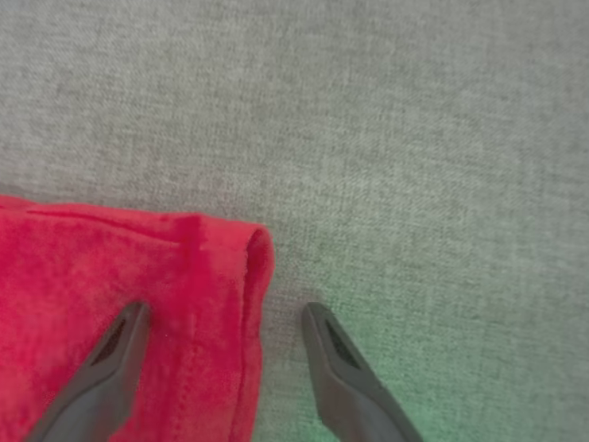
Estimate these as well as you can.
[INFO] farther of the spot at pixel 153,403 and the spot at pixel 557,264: spot at pixel 557,264
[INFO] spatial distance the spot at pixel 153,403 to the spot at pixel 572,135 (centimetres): 13.8
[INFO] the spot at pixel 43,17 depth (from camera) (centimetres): 10.2
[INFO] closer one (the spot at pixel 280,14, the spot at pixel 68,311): spot at pixel 68,311
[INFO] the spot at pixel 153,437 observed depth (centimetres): 8.3
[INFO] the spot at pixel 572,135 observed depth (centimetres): 13.0
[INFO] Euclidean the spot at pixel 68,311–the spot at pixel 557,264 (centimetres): 12.9
